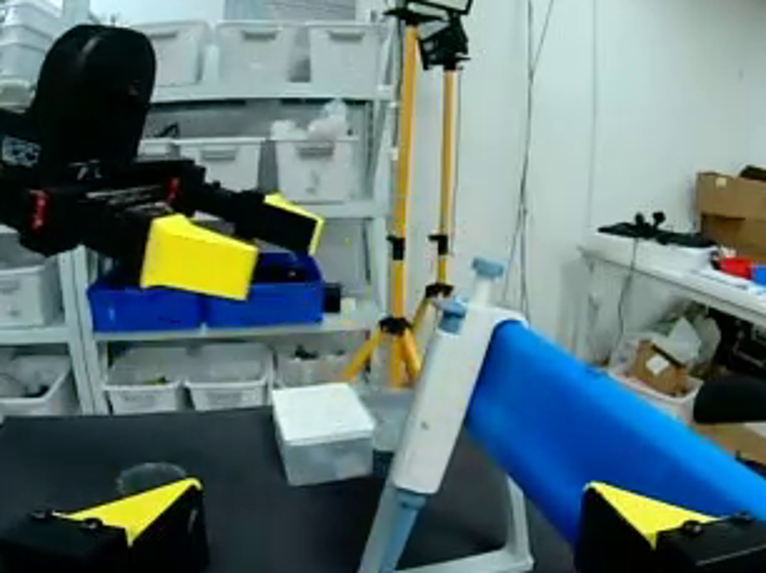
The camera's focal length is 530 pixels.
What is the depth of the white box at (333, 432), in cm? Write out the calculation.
True span ~ 10.6 cm
Edges: (279, 439), (373, 427)
Apparent span = sqrt((373 - 279)**2 + (439 - 427)**2) = 95 px
Distance = focal length * true span / apparent span = 530 * 10.6 / 95 = 59.1 cm
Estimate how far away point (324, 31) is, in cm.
165.0
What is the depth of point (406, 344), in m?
1.87
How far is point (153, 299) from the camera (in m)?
1.65
